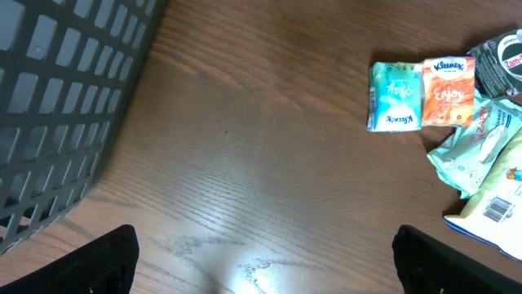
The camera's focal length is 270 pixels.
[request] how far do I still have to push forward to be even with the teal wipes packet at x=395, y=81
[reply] 21.4 cm
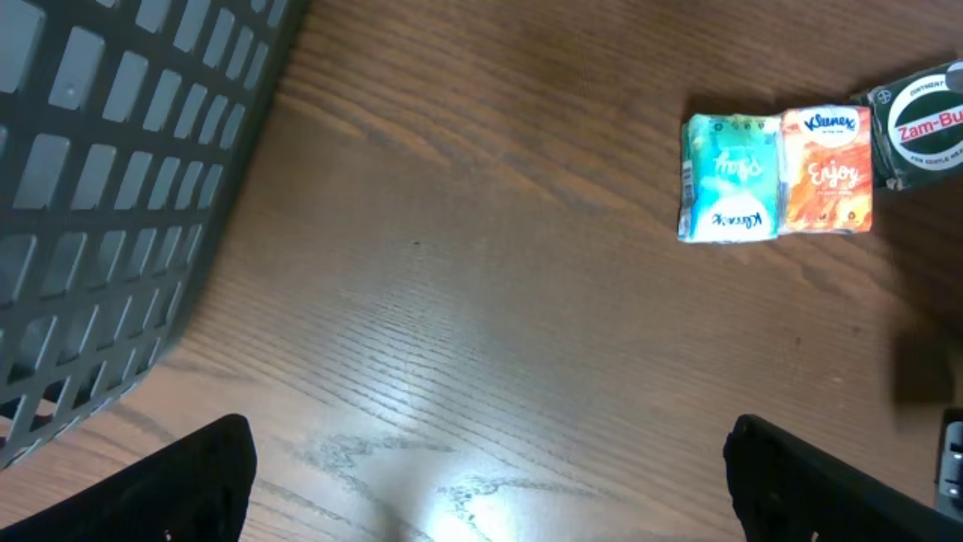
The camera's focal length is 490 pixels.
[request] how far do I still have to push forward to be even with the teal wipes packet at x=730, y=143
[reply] 21.5 cm
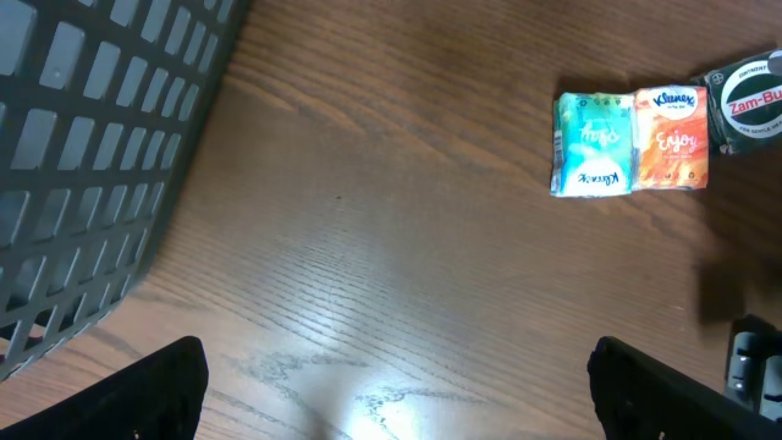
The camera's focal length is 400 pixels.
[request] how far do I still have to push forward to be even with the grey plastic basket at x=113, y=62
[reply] 12.6 cm
